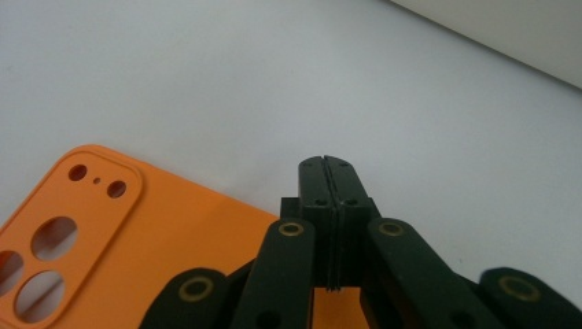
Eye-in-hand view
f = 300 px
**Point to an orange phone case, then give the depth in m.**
[157, 226], 0.118 meters

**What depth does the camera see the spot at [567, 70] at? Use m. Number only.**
0.149

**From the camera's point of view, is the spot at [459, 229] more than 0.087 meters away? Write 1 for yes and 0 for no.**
1

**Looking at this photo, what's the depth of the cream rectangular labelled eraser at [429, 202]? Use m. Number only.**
not visible

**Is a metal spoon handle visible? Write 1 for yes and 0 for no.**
0

